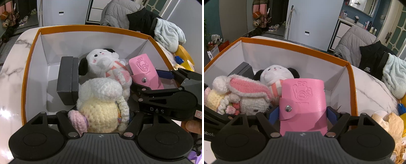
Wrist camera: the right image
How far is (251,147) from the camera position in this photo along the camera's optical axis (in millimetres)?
39

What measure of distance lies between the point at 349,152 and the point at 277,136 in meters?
0.046

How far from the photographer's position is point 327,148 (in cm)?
4.4

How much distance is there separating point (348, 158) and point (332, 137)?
22mm

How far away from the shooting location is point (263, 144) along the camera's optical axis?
0.045m

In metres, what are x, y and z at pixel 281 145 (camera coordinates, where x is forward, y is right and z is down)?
(0.045, -0.015, 0.034)

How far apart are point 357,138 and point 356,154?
0.014 meters

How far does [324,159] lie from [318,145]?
0.035ft

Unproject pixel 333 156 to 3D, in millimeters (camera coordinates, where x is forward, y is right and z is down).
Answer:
(37, 14, 36)

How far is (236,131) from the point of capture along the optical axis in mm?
49

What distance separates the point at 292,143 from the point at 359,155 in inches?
1.54

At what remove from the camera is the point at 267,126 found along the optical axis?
0.066m

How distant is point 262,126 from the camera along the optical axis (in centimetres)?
6.6

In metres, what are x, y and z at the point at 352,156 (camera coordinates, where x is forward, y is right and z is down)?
(0.035, 0.024, 0.037)

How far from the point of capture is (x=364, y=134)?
0.052 m

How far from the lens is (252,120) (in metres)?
0.078

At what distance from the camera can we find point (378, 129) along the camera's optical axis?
0.171ft
